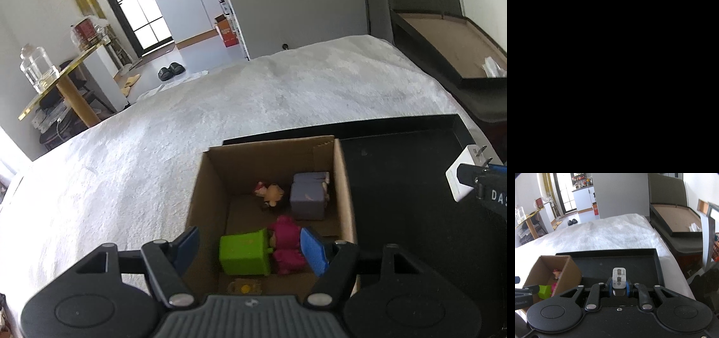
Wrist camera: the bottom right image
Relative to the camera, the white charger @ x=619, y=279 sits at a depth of 12 cm.
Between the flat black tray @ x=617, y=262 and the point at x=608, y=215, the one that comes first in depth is the flat black tray @ x=617, y=262.
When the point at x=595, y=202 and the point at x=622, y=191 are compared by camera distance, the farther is the point at x=595, y=202.
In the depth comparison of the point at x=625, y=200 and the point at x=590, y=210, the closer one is the point at x=625, y=200.
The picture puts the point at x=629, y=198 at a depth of 128 cm.
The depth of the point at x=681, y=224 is 46 cm.
